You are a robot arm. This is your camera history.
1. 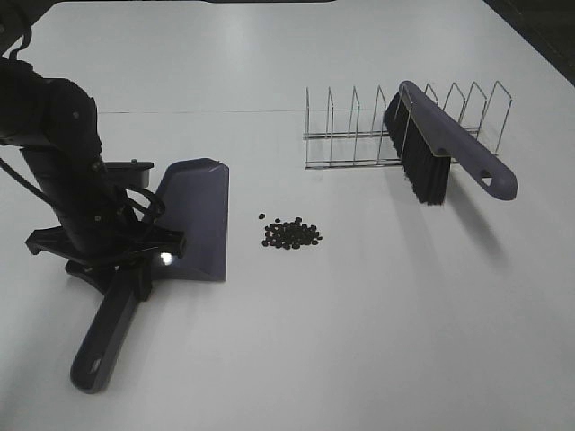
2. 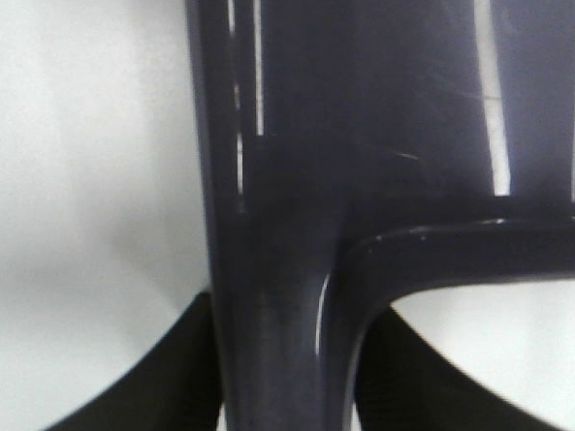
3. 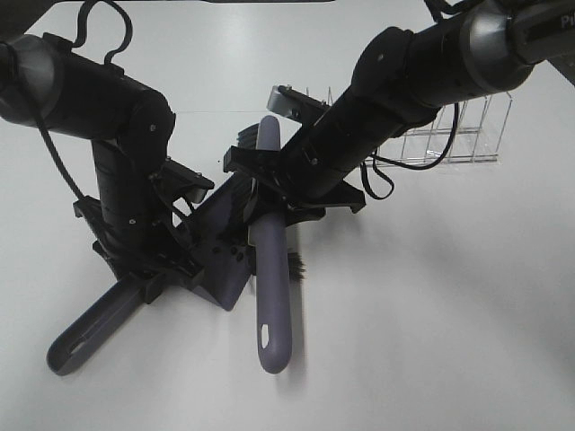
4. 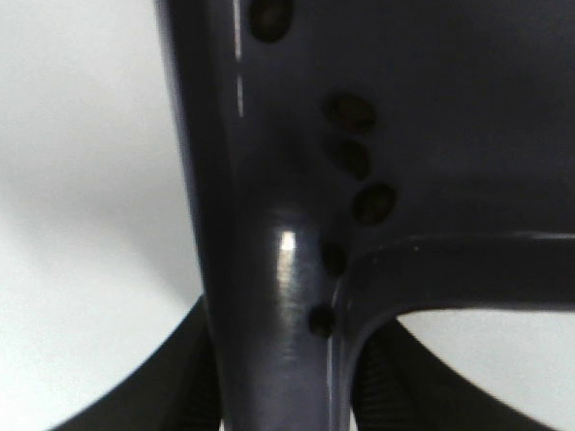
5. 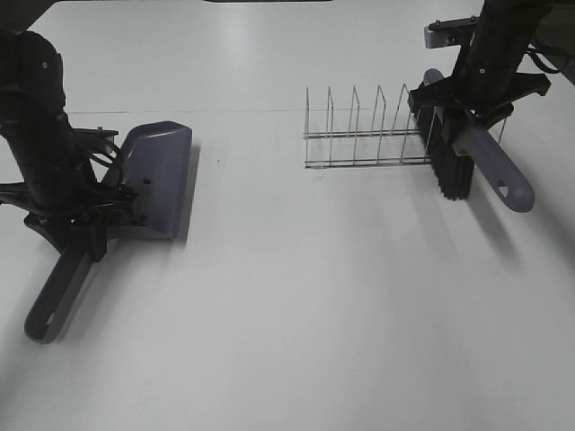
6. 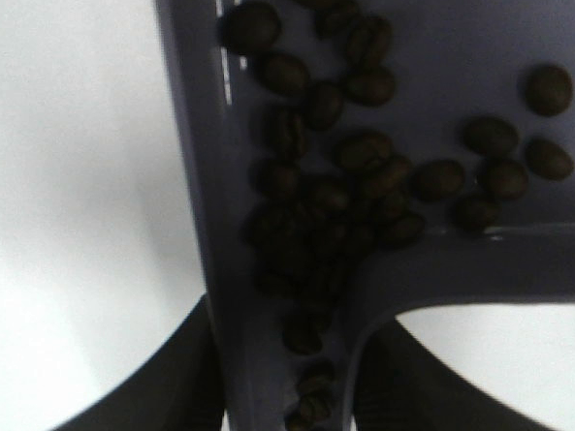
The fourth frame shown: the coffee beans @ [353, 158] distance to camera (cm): 11.2
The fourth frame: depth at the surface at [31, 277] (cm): 12.1
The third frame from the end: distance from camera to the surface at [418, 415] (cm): 6.9
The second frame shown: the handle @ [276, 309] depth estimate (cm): 11.5
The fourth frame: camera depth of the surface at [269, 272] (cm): 12.2
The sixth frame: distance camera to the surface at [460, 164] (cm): 12.1
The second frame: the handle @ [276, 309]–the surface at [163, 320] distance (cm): 2.9
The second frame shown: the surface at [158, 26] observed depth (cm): 9.1
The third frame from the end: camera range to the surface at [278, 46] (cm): 10.0
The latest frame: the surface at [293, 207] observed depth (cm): 12.3
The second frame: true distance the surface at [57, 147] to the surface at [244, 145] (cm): 3.9
